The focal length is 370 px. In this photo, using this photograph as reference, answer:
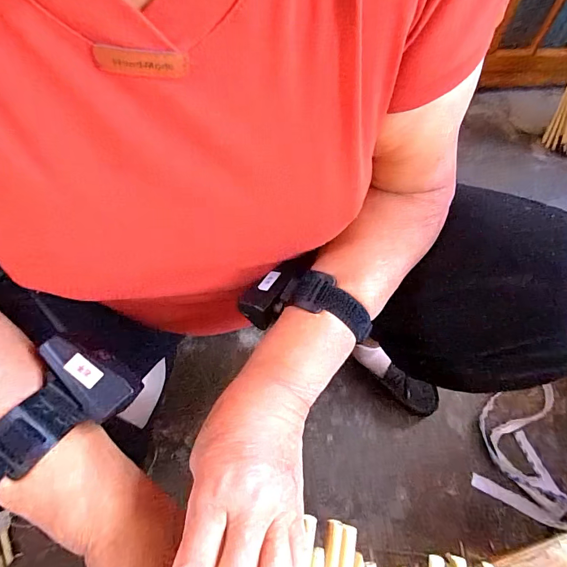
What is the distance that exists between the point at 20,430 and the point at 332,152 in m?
0.257

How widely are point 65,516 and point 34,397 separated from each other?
0.250 ft

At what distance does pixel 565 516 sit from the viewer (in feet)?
1.847

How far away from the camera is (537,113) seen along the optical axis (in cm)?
108.2

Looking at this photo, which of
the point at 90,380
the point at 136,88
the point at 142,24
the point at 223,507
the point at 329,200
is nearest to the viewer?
the point at 142,24

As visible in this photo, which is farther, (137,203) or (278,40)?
(137,203)

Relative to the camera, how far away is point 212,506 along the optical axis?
0.727 feet

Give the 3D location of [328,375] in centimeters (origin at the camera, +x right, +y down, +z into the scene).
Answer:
(3.6, 6.8, 29.5)

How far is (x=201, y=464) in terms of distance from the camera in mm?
238

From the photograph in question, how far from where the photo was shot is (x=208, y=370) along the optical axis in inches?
26.90

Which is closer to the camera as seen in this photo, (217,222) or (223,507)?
(223,507)

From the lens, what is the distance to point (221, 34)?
167mm

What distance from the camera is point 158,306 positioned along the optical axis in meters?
0.393

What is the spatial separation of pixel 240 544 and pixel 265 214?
189 millimetres

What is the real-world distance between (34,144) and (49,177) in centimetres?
1.7

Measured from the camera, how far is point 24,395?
0.269m

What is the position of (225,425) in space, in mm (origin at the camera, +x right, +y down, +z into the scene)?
(-35, 88, 251)

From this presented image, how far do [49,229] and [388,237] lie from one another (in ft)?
0.766

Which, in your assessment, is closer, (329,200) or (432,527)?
(329,200)

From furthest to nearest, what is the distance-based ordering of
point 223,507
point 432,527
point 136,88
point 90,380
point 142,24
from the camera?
point 432,527 > point 90,380 > point 223,507 > point 136,88 > point 142,24

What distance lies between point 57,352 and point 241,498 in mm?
162

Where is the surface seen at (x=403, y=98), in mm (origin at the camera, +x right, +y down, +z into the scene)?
(73, -114, 213)

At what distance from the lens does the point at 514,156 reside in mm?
976
